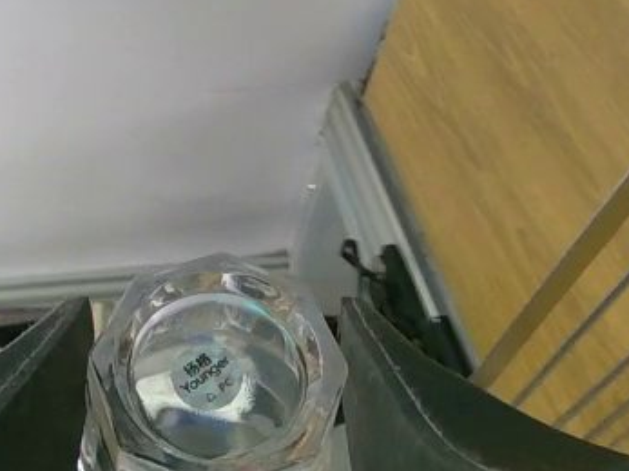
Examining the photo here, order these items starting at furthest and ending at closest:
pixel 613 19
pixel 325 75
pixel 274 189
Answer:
1. pixel 274 189
2. pixel 325 75
3. pixel 613 19

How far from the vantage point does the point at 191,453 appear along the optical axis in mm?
128

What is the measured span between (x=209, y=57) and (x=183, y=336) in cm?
56.7

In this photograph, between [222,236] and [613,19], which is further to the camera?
[222,236]

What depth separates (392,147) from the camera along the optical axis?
25.16 inches

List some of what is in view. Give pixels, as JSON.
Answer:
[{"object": "glass", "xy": [214, 413]}]

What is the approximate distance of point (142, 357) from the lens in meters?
0.13

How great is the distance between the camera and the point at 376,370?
0.354 ft

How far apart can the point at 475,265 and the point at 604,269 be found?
0.430 feet

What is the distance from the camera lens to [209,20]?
631 mm

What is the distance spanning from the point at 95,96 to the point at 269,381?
58.7cm

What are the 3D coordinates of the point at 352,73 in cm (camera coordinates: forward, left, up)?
(73.1, -3.8, 16.6)

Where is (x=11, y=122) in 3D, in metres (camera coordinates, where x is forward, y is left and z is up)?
(0.659, 0.292, 0.109)

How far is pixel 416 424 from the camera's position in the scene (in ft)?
0.28

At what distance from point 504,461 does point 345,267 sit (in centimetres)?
69.4

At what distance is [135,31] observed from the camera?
61.8 centimetres

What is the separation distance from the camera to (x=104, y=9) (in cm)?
59.2
